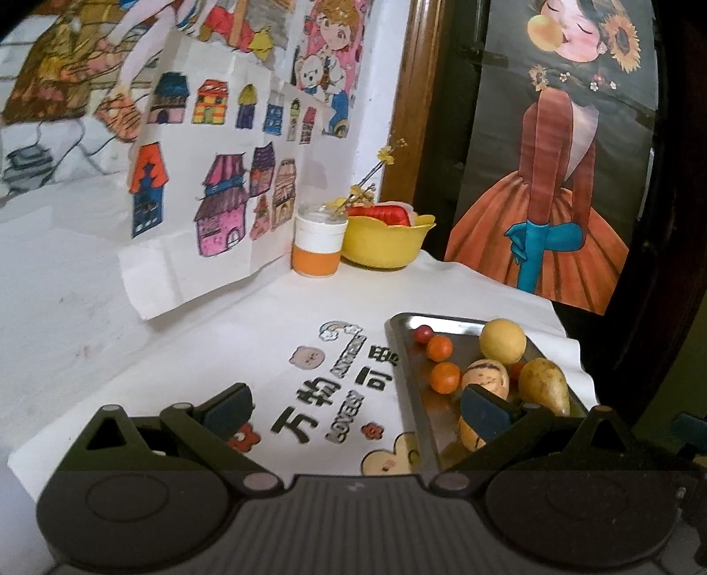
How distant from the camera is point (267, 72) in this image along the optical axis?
29.9 centimetres

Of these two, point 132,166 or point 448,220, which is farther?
point 448,220

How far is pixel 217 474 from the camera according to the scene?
0.06 m

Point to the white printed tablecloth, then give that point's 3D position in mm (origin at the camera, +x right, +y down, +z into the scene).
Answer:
(274,336), at (-91, 33, 356)

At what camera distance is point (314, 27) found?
351 mm

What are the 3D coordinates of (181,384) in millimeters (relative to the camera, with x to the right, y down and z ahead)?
(-154, 68, 256)

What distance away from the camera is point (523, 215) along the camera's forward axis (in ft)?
2.74

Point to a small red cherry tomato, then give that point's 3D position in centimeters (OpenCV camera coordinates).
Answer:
[422, 333], at (8.0, 3.2, 38.8)

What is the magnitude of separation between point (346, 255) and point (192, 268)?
32.6 centimetres

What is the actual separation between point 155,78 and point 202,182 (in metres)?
0.12

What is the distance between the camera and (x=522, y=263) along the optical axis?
2.921 ft

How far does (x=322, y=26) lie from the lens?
1.207 feet

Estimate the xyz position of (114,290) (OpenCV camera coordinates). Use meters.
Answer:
(-0.207, -0.014, 0.225)

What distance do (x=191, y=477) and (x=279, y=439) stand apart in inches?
7.33

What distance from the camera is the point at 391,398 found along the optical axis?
29.6 cm

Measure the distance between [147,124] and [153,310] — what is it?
16.3cm

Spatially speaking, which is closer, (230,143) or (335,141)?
(230,143)

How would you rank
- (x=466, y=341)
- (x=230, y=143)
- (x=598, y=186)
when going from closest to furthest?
(x=230, y=143), (x=466, y=341), (x=598, y=186)

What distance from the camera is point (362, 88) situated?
0.60 metres

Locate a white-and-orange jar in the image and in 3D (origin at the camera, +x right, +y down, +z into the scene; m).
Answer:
(317,246), at (-0.059, -0.094, 0.499)
